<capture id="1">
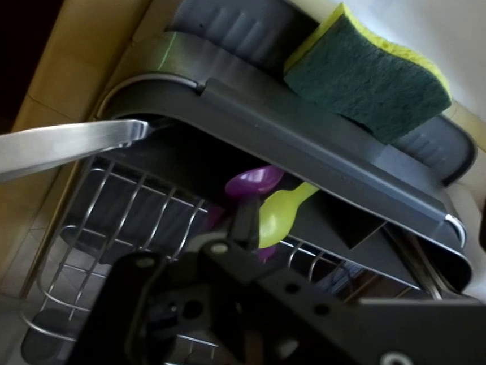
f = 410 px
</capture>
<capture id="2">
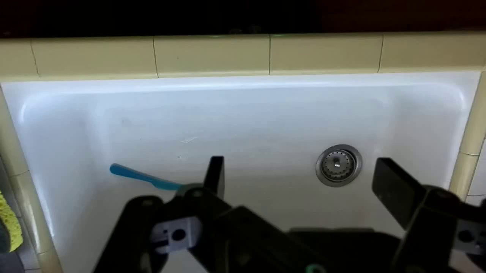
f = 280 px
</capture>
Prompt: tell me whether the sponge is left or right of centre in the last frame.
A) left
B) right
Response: A

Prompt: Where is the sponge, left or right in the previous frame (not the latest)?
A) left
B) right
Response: B

